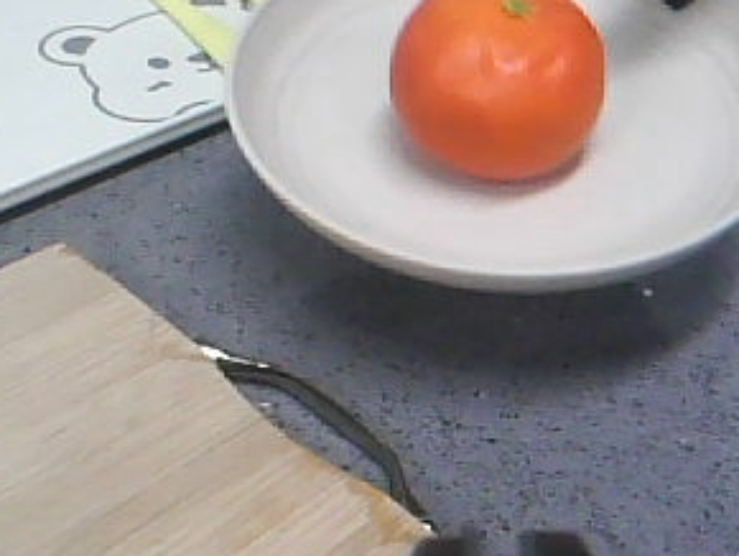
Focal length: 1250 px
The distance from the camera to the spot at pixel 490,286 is 361 millimeters.
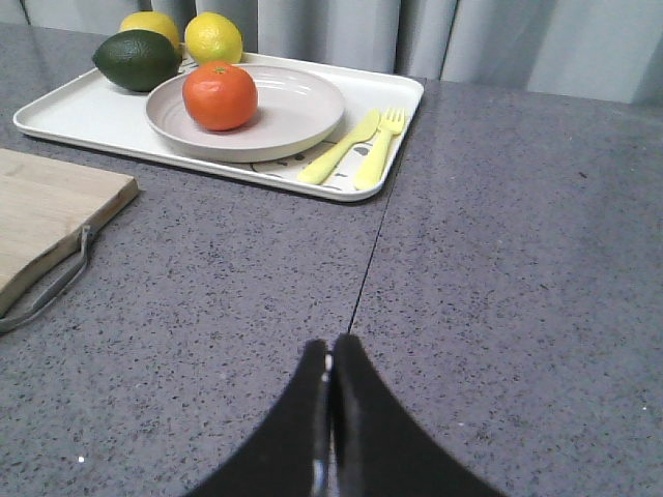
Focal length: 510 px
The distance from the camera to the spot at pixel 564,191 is 464 millimeters.
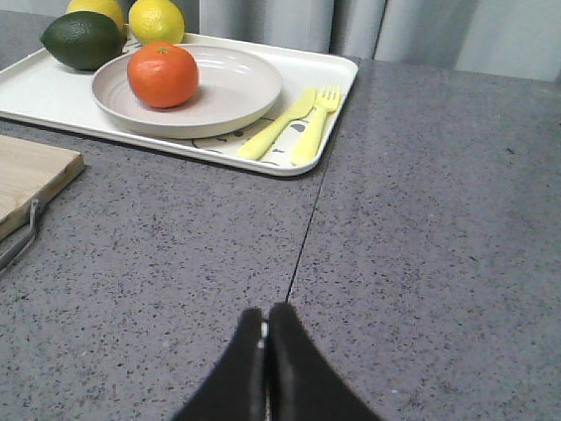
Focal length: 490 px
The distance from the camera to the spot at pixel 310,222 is 392 millimeters.
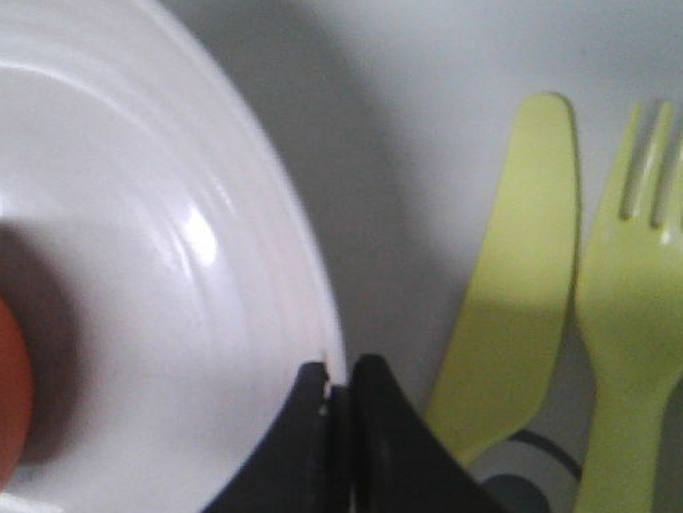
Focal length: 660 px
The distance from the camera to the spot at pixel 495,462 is 143 millimeters.
